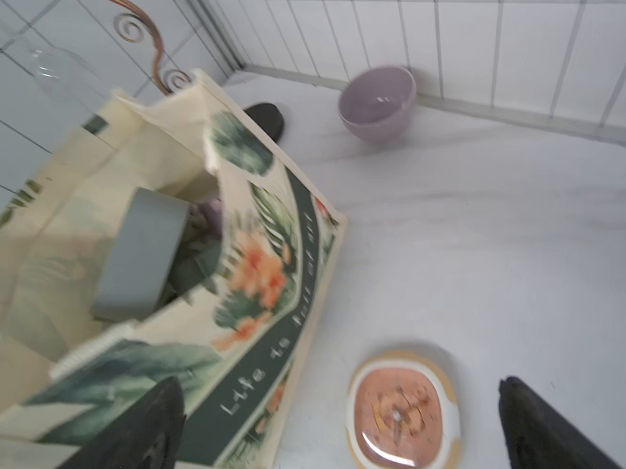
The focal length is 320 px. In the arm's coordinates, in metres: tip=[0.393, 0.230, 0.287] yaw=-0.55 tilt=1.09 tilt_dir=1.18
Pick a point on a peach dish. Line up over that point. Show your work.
Peach dish: pixel (401, 413)
Where the gripper would land: (420, 428)
Error right in the picture ≈ -0.016 m
Error up in the picture ≈ 0.011 m
Picture right, in the arm's axes = (cos(yaw), sin(yaw)) = (cos(-0.55), sin(-0.55)) = (0.853, -0.523)
Picture up, in the arm's axes = (-sin(yaw), cos(yaw)) = (0.523, 0.853)
Move = error right × picture right + error up × picture up = -0.016 × (0.853, -0.523) + 0.011 × (0.523, 0.853) = (-0.008, 0.018) m
Target = tip + move = (0.393, 0.230) + (-0.008, 0.018) = (0.385, 0.248) m
Length of the move = √((-0.008)² + 0.018²) = 0.01970 m
Already lined up (within 0.02 m)? 0.01970 < 0.02, so yes
